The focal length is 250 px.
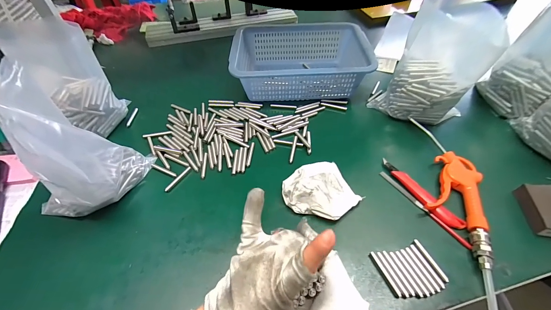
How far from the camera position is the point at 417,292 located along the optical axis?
31.4cm

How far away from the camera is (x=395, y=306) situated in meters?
0.31

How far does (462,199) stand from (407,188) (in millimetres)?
82

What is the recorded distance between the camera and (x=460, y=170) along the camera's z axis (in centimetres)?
43.2

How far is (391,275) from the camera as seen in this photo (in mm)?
329

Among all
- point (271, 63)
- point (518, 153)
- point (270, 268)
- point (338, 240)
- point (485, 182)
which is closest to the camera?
point (270, 268)

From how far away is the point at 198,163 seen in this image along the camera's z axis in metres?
0.47

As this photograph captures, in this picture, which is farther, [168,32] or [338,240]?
[168,32]

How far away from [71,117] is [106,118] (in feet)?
0.19

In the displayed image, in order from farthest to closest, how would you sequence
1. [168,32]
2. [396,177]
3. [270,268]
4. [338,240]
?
[168,32] > [396,177] > [338,240] > [270,268]

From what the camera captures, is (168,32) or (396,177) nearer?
(396,177)

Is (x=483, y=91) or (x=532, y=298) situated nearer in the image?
(x=483, y=91)

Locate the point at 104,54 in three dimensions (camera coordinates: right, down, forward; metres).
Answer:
(-0.578, -0.339, 0.854)

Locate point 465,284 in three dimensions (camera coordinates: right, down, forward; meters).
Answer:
(0.244, 0.166, 0.324)

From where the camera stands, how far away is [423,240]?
1.182ft

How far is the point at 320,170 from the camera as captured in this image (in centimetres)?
43.3

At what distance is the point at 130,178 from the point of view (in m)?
0.43

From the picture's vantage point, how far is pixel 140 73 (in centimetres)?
82.9

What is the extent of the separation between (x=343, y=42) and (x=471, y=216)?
50.1 centimetres

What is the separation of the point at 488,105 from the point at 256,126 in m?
0.52

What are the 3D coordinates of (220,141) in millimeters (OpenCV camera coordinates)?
(-110, -26, 502)

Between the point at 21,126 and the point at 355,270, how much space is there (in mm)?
433

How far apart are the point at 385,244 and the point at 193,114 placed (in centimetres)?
45.5
